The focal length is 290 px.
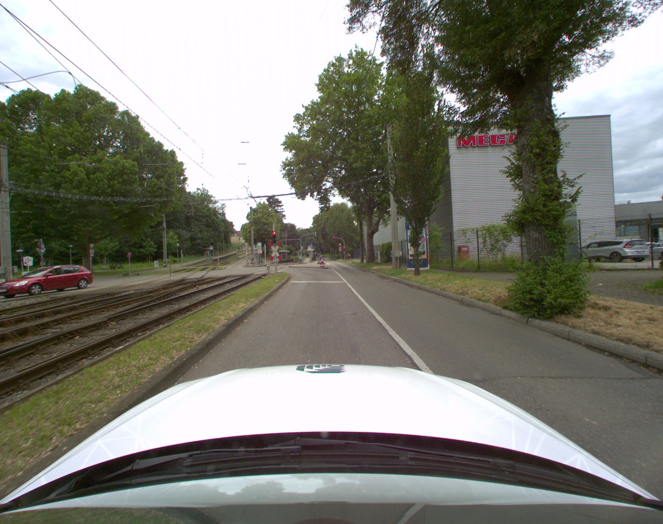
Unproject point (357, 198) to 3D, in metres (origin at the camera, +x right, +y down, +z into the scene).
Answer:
(2.78, -7.03, 32.99)

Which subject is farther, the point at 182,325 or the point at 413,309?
the point at 413,309

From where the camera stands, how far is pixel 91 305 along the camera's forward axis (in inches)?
435

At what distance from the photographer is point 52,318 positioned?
25.4 ft

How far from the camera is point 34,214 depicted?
30.7 meters

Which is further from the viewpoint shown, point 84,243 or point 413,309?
point 84,243

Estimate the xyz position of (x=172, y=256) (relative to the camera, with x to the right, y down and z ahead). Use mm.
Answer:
(-37909, -1335, 68152)

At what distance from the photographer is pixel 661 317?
5.36 meters

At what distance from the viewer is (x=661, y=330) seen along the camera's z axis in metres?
4.73

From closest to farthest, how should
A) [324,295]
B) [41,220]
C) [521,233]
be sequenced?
[521,233] < [324,295] < [41,220]

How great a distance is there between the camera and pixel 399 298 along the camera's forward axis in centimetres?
1013

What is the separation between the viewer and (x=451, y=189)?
26760 mm

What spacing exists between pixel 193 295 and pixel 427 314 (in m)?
10.1

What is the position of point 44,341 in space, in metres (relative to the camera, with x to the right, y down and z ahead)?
(-5.61, 1.54, 5.52)

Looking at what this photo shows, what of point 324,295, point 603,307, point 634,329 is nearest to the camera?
point 634,329

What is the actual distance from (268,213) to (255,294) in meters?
65.4

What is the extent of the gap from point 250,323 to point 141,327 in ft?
8.58

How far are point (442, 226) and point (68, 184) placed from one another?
3746 centimetres

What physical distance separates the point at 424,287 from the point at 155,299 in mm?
11013

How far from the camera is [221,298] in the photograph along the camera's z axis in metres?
10.1

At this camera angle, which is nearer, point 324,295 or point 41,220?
point 324,295

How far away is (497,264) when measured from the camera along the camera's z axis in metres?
17.8

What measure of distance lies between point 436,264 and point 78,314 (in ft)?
72.3
